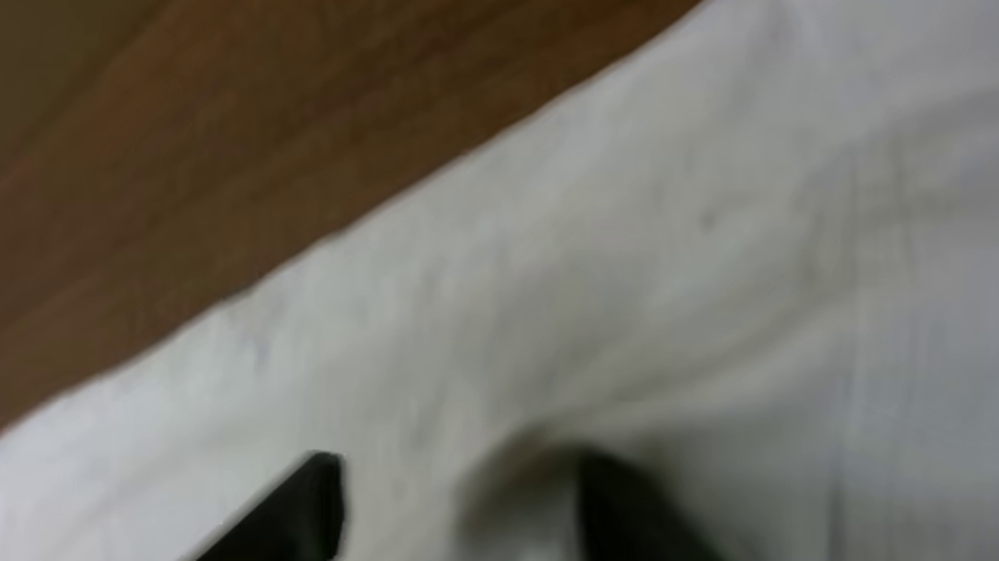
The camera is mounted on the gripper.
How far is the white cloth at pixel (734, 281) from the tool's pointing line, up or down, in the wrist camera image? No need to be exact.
up 1 inch

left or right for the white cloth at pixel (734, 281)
right

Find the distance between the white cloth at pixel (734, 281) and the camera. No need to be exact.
4 inches

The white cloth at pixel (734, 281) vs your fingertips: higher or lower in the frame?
higher

